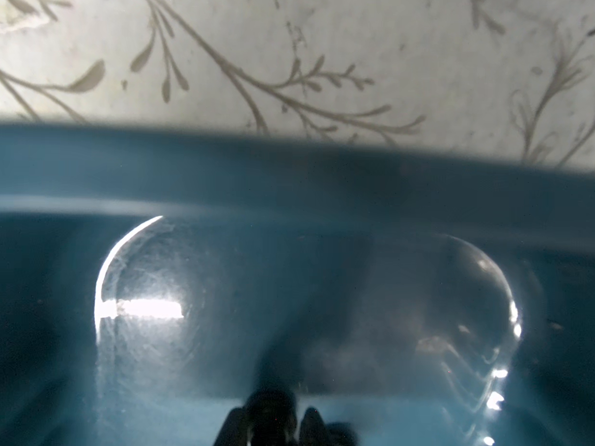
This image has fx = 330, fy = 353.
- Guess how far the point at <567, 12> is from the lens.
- 8.6 cm
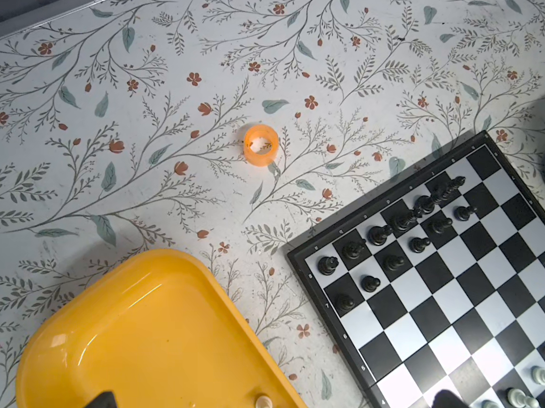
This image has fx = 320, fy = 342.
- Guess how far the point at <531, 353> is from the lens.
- 31.0 cm
